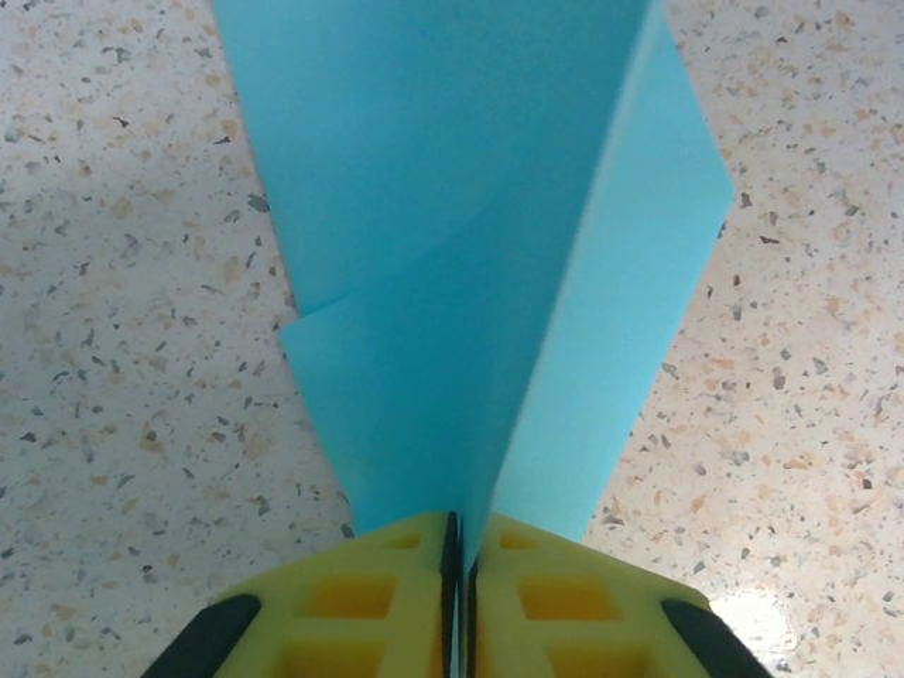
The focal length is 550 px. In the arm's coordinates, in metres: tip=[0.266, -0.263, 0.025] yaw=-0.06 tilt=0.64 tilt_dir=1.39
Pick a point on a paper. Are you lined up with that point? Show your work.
Paper: pixel (466, 212)
Spot straight below the gripper: (453, 524)
Error right in the picture ≈ 0.002 m
Error up in the picture ≈ 0.063 m
Picture right, in the arm's axes = (cos(yaw), sin(yaw)) = (cos(-0.06), sin(-0.06)) = (0.998, -0.060)
Picture up, in the arm's axes = (-sin(yaw), cos(yaw)) = (0.060, 0.998)
Move = error right · picture right + error up · picture up = 0.002 · (0.998, -0.060) + 0.063 · (0.060, 0.998) = (0.006, 0.063) m
Target = tip + move = (0.266, -0.263) + (0.006, 0.063) = (0.272, -0.200) m
Distance to move = √(0.006² + 0.063²) = 0.063 m
Lined up (within 0.02 m)? 0.063 ≥ 0.02, so no
